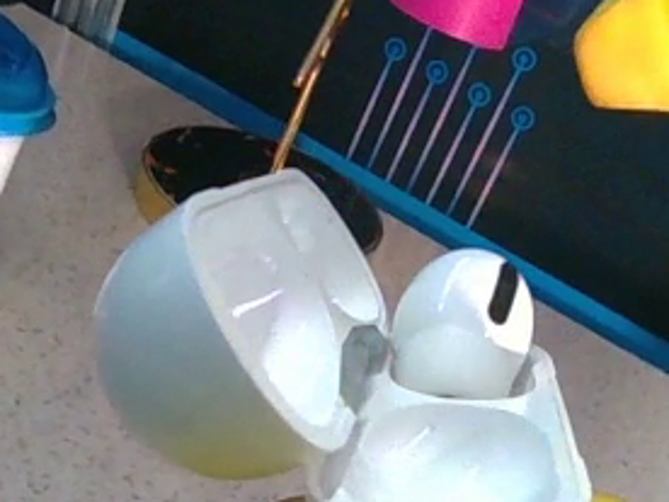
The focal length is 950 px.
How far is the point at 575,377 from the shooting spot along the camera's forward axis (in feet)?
1.88

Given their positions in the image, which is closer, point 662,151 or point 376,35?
point 662,151

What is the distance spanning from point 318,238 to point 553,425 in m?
0.03

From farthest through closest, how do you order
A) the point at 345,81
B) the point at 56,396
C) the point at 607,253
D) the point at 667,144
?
the point at 345,81 → the point at 607,253 → the point at 667,144 → the point at 56,396

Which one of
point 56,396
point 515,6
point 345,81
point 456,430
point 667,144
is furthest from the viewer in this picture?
point 345,81

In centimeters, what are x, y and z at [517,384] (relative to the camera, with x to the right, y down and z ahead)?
(1.7, 1.2, 8.6)

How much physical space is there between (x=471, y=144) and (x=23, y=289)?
14.21 inches

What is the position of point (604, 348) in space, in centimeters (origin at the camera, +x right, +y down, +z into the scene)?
(18.1, 6.5, 62.1)

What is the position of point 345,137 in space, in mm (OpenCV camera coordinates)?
(10, -90, 743)

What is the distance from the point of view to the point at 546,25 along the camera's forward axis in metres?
0.65

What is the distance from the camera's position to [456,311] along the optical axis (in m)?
0.09

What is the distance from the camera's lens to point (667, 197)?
2.133 ft

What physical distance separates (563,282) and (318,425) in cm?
65.5

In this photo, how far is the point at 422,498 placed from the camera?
0.215 ft

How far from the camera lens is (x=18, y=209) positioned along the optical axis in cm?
51.3

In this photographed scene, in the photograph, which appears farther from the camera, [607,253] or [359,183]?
[359,183]

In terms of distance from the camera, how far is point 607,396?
1.868 feet

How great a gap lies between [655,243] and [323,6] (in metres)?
0.30

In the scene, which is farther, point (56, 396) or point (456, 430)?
point (56, 396)

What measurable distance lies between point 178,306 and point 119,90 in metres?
0.65

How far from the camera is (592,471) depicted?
0.50 m

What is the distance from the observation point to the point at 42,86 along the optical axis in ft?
1.33

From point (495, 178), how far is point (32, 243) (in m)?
0.35
